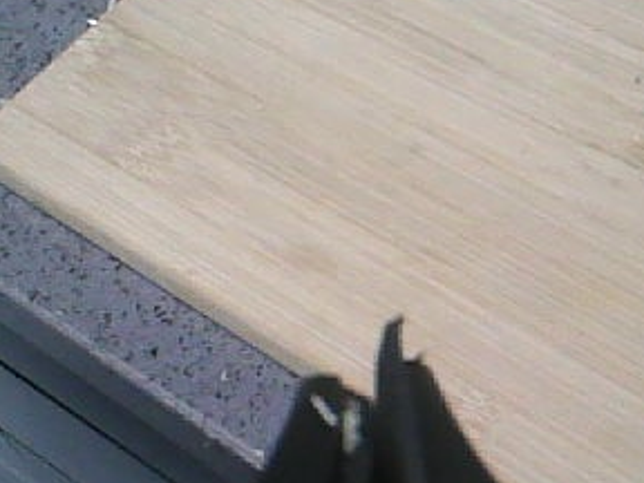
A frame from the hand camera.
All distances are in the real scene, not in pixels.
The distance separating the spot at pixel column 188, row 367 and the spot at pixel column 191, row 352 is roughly 5 mm.
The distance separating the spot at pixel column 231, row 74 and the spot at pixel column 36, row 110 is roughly 65 mm.
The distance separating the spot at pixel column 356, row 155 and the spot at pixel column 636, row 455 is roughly 123 mm.
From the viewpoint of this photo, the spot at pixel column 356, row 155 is 350 mm away.
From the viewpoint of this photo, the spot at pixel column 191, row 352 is 333 mm away.
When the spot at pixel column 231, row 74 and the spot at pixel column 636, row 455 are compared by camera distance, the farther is the spot at pixel column 231, row 74.
